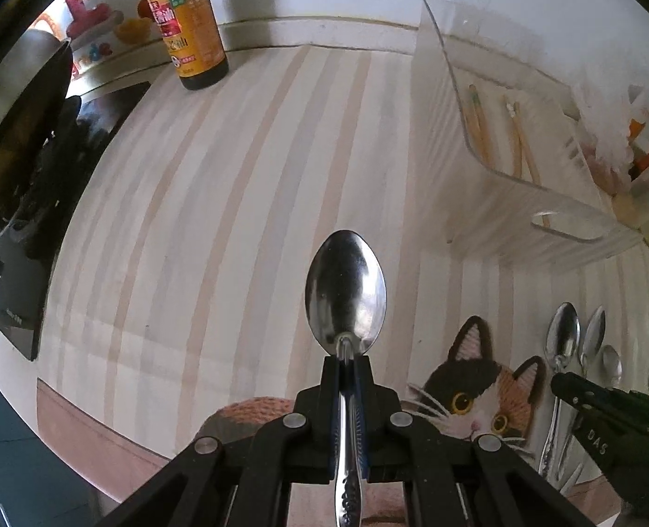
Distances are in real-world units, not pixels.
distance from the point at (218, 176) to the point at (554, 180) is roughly 34.2 centimeters
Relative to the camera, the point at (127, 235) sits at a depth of 21.9 centimeters.
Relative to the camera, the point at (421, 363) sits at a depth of 17.7 centimeters.
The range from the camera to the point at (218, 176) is 23.3 centimeters.
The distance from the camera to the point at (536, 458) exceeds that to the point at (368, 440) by 7.9 centimeters.
